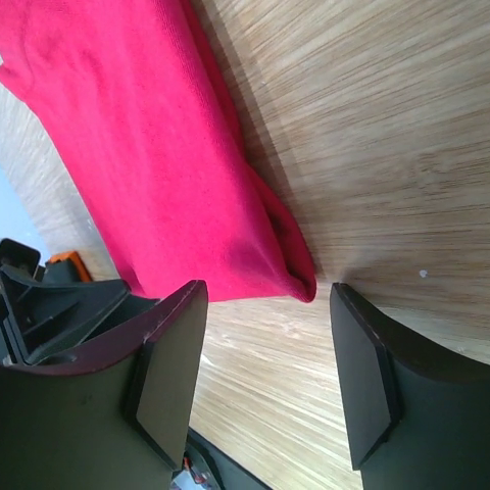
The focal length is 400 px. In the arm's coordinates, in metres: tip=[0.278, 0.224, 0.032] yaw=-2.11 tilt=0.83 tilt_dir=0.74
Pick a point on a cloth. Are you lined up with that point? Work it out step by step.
Cloth: at (121, 82)
Where the gripper would land if it went straight down: (281, 283)
Offset right in the image ≈ -0.093 m
Offset up in the image ≈ 0.056 m
Image right, in the arm's axes = (cos(yaw), sin(yaw)) = (cos(-2.11), sin(-2.11)) = (-0.513, -0.858)
Image up, in the arm's axes = (-sin(yaw), cos(yaw)) = (0.858, -0.513)
Move = offset right × image right + offset up × image up = -0.093 × (-0.513, -0.858) + 0.056 × (0.858, -0.513) = (0.096, 0.051) m
Target = tip + move = (0.278, 0.224) + (0.096, 0.051) = (0.374, 0.275) m
Length of the move = √(0.096² + 0.051²) = 0.109 m
Lined up (within 0.02 m)? 0.109 ≥ 0.02, so no
